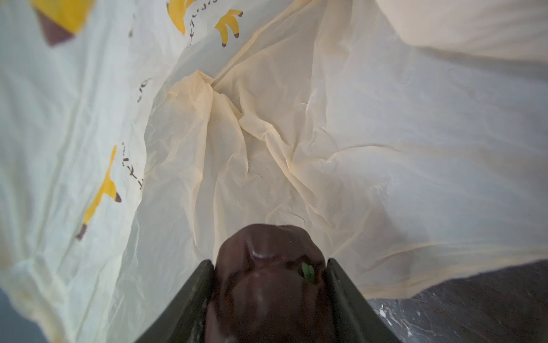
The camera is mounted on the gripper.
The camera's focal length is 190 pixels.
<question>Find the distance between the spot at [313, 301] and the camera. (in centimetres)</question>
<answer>8 centimetres.</answer>
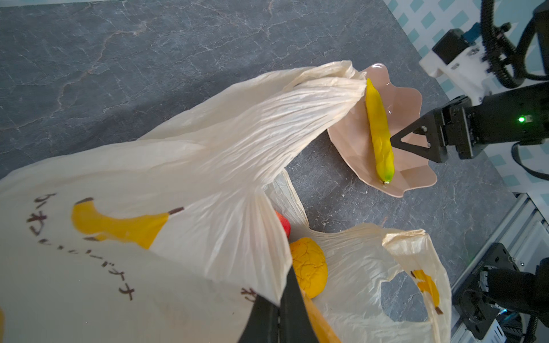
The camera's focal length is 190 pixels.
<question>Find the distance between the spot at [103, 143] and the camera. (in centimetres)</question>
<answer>27 centimetres.</answer>
